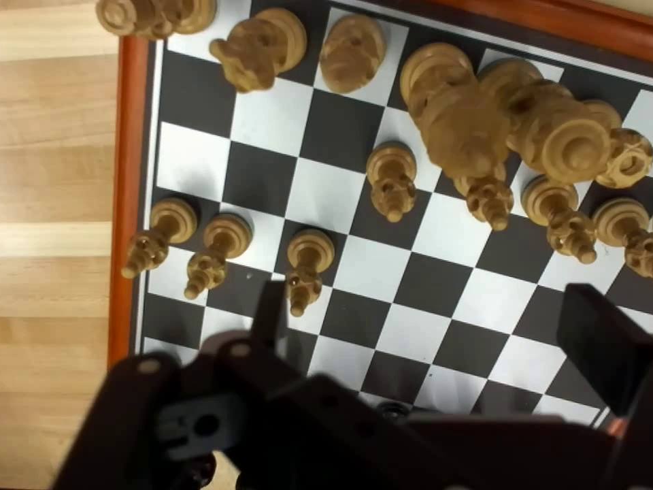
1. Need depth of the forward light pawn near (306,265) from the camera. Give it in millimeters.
Approximately 285 millimeters.
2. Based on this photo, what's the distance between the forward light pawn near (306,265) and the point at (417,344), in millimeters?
Approximately 104 millimeters.
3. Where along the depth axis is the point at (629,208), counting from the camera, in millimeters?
Approximately 263 millimeters.
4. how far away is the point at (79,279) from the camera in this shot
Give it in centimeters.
Approximately 36.5 centimeters.
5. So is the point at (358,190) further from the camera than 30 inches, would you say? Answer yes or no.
No.
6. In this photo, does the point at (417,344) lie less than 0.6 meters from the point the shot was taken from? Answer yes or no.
Yes.
